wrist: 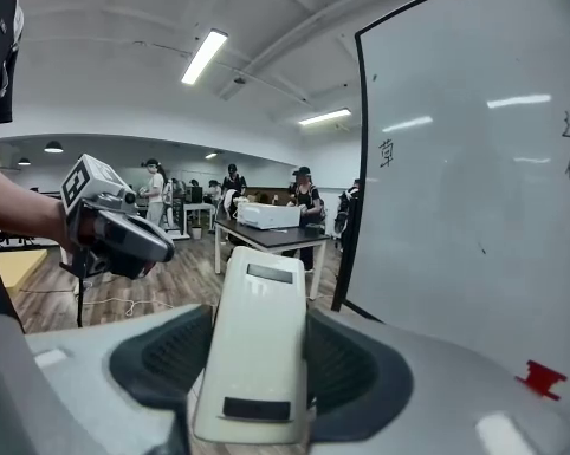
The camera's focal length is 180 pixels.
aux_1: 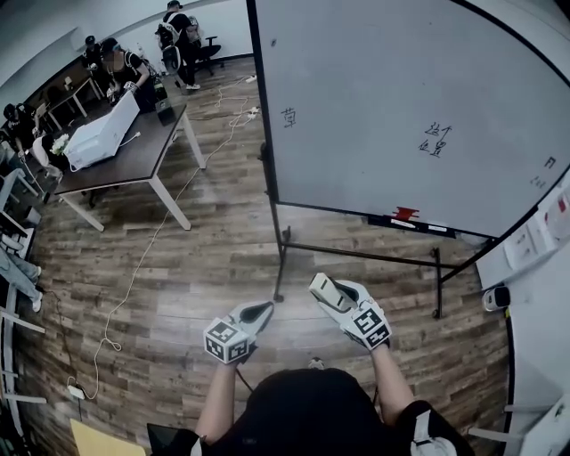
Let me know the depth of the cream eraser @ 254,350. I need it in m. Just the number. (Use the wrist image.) 0.08
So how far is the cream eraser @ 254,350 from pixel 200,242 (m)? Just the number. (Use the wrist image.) 4.44
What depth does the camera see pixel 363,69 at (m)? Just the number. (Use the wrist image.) 0.46
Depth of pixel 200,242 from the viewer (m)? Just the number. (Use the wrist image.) 4.02
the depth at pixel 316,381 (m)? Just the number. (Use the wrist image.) 0.07
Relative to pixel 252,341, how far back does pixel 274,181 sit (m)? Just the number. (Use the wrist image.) 5.79
